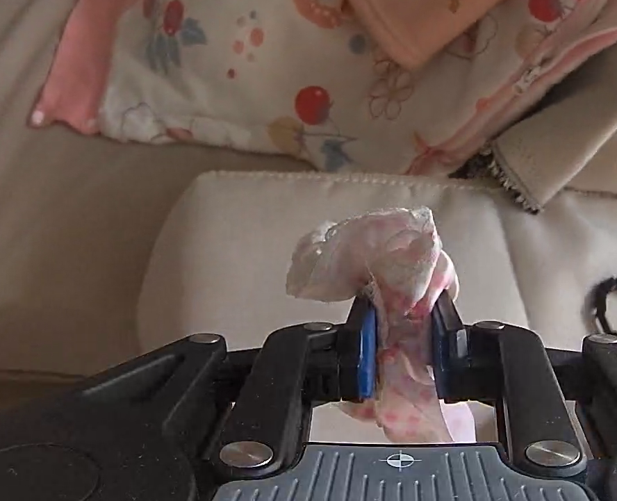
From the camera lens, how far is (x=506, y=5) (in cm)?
26.8

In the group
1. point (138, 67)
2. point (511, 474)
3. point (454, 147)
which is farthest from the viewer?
point (138, 67)

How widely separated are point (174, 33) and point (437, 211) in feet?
0.735

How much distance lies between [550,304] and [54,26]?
442mm

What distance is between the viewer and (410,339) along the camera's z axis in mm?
133

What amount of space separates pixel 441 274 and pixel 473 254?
165 millimetres

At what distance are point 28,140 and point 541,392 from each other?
38.8 cm

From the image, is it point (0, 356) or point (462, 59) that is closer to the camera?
point (462, 59)

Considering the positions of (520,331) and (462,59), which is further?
(462,59)

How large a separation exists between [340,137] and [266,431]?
0.320 meters

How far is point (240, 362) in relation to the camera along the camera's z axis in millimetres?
102

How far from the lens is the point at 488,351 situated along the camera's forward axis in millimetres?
103

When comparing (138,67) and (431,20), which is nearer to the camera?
(431,20)

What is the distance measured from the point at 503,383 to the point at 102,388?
6.7 centimetres

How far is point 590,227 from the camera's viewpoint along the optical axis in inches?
11.92

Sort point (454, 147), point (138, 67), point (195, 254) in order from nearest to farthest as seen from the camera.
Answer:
point (195, 254), point (454, 147), point (138, 67)

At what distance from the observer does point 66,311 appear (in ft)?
1.097

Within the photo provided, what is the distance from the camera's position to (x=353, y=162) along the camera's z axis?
372 millimetres

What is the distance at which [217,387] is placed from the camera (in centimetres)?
9.1

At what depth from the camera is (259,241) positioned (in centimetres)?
27.3

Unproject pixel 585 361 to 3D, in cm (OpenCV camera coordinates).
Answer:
(5.2, 2.3, 8.9)

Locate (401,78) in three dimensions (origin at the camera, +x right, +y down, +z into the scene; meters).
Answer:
(0.062, -0.118, 0.341)

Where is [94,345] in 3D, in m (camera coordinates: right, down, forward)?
(-0.154, 0.070, 0.348)
